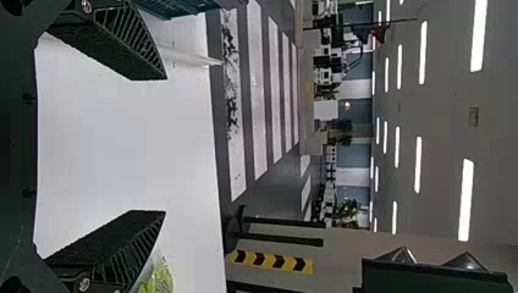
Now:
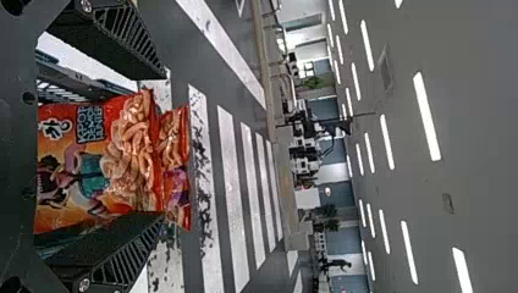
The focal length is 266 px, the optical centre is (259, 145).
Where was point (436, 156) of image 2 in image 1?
[477, 67]
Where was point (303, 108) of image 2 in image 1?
[335, 11]
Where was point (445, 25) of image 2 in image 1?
out of view
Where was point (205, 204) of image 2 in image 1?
[232, 93]
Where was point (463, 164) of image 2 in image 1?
[506, 74]
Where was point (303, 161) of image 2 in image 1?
[327, 72]
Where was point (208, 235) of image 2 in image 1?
[234, 122]
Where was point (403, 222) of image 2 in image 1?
[419, 138]
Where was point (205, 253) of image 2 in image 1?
[231, 137]
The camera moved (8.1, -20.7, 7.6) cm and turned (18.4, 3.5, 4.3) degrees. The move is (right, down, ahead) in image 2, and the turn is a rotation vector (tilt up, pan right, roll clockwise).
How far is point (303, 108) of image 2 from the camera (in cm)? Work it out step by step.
In image 1: (335, 11)
Lens distortion: small
Corrected for the turn = (335, 11) rotated by (-18.4, -3.5, -4.3) degrees = (305, 103)
Disparity in y = 103 - 108 = -5 px, too small to triangulate
Depth by eye ~ 935.0 cm
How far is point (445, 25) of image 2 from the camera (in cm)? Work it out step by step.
In image 1: out of view, so can't triangulate
Depth by eye ~ 293.3 cm
